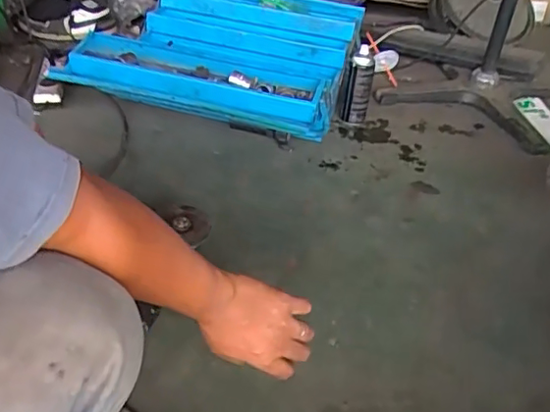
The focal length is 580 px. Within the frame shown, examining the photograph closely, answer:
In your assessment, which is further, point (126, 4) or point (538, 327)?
point (126, 4)

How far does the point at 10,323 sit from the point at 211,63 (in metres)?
0.95

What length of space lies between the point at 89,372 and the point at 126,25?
1557 mm

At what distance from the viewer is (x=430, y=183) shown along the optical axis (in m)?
1.21

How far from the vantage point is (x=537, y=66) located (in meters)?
1.51

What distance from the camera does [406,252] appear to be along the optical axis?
103.8cm

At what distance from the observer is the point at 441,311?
92.8 centimetres

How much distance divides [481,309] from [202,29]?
982 mm

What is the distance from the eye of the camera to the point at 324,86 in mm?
1149

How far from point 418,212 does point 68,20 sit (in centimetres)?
116.5

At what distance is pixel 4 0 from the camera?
150.0cm

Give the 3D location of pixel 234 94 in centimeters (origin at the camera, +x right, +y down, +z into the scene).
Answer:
(-8.0, -21.8, 112.7)

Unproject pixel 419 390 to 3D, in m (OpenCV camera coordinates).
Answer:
(0.201, 0.257, 0.799)

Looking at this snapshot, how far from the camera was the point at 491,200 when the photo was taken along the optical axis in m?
1.13

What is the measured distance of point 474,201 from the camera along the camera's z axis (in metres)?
1.14

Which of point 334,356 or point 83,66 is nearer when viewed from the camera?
point 334,356

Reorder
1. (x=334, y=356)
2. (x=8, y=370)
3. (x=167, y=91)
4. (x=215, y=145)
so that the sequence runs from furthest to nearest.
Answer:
(x=215, y=145)
(x=167, y=91)
(x=334, y=356)
(x=8, y=370)

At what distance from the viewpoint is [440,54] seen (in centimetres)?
163.0

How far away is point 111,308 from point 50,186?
0.287ft

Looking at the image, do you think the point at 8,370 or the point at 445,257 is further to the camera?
the point at 445,257

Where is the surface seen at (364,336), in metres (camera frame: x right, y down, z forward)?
(0.138, 0.201, 0.884)

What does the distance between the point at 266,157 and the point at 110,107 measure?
0.39 m

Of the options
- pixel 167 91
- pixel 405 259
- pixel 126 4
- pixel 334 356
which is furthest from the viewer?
pixel 126 4
